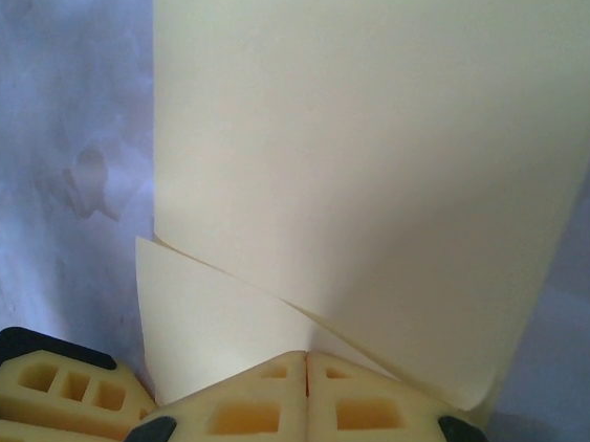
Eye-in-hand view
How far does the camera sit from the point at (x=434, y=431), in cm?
Roughly 6.0 cm
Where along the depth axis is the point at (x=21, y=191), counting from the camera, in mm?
Roughly 212 mm
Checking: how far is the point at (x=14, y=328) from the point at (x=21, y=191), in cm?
Roughly 9.4 cm
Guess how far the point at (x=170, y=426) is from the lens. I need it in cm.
Roughly 6.2 cm
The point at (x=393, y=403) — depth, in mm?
Roughly 69 mm
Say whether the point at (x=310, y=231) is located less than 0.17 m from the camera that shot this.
Yep
